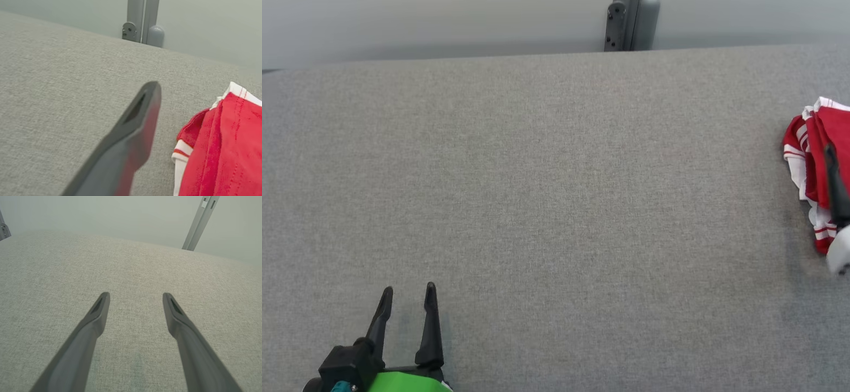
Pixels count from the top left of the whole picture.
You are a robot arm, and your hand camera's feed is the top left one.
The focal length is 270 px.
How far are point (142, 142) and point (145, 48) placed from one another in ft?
1.066

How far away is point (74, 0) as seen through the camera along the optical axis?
0.685m

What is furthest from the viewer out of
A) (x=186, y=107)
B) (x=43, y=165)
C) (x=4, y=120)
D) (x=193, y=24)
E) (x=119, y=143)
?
(x=193, y=24)

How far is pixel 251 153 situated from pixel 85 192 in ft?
0.448

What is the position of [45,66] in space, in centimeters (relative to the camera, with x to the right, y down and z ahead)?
(-9.3, -3.6, 33.1)

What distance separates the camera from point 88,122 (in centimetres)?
27.5

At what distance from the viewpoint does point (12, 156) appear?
0.246 m

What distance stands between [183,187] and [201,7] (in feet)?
1.711

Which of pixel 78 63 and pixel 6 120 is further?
pixel 78 63

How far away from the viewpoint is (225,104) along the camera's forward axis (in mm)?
209

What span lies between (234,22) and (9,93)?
0.497 meters

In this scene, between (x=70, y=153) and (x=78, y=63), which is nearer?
(x=70, y=153)

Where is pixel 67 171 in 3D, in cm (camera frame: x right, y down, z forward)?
(-4.8, 5.8, 23.9)

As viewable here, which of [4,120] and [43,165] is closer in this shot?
[43,165]

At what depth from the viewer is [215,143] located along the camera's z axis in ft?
0.587

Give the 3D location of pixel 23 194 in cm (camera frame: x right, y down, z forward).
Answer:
(-7.6, 6.9, 22.5)

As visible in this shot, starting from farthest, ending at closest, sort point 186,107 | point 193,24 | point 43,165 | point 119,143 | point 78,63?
point 193,24 → point 78,63 → point 186,107 → point 43,165 → point 119,143

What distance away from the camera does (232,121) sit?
193 mm

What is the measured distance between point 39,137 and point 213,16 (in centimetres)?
49.0

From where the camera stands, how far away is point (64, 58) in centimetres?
34.7

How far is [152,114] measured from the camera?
0.096 metres

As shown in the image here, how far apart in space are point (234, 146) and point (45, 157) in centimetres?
15.5

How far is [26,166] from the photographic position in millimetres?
240
